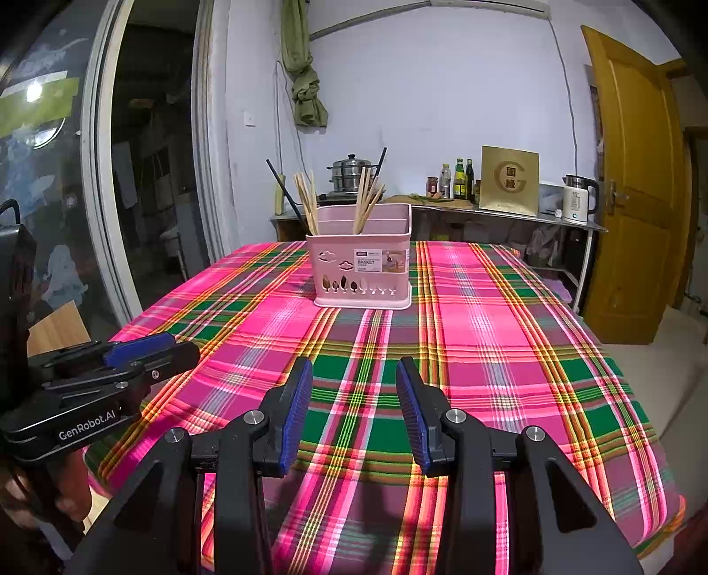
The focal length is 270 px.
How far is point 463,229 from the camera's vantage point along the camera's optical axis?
1.49 meters

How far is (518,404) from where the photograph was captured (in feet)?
0.68

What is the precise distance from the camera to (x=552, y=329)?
29.5cm

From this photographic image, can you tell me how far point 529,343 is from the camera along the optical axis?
11.07 inches

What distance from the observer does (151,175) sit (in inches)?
82.64

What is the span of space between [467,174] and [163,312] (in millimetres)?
1625

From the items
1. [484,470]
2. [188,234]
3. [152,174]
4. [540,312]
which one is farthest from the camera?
[152,174]

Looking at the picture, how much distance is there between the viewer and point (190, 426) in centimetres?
20.5

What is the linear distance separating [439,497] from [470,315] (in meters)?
0.26

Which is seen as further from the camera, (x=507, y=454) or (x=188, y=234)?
(x=188, y=234)

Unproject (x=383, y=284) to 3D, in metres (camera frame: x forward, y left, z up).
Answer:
(0.382, -0.044, 0.017)

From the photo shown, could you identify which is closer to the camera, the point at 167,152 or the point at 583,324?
the point at 583,324

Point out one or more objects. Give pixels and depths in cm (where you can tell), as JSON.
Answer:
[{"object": "gold box", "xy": [509, 182], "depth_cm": 102.0}, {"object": "white kettle", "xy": [578, 199]}]

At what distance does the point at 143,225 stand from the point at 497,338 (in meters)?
3.16

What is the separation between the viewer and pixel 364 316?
0.38 metres

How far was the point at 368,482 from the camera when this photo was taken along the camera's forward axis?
162mm

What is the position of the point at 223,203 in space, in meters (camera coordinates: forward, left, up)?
(1.197, 0.644, 0.465)
